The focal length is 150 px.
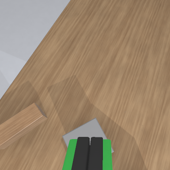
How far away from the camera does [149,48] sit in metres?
0.368

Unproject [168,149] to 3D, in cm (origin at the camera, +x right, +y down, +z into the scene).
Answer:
(17.0, 13.0, 28.0)

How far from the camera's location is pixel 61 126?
1.000 feet

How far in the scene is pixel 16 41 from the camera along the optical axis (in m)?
1.441

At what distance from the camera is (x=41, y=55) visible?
0.367 metres

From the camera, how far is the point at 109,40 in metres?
0.379

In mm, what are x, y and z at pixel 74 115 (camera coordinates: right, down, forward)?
(-20, 62, 312)

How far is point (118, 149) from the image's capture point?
284mm

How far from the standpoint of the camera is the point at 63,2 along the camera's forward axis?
1613 mm

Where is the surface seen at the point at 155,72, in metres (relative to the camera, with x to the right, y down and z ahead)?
(0.170, -0.030, 0.343)

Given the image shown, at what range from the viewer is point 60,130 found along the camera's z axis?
0.302m

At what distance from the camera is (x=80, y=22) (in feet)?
1.321
